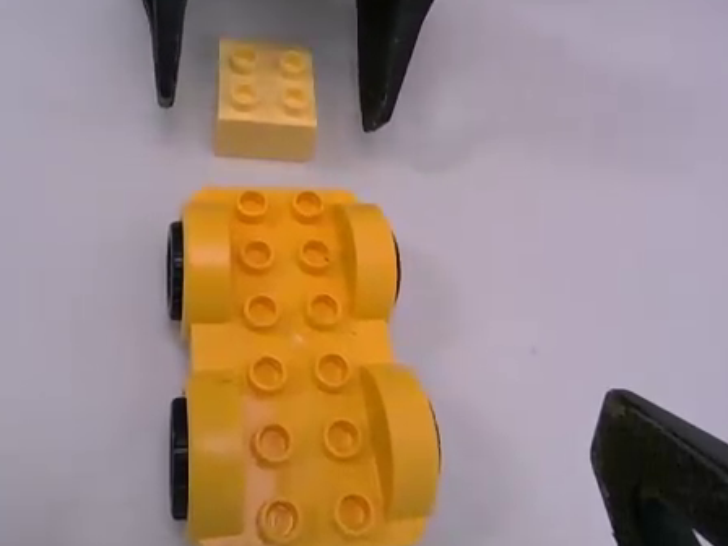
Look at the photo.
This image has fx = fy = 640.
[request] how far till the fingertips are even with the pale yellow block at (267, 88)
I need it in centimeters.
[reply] 13.4
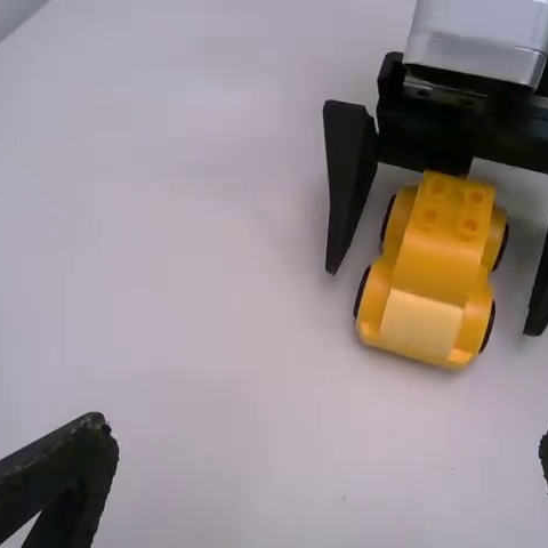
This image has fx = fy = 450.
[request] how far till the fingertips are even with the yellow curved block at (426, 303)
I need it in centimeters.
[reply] 9.7
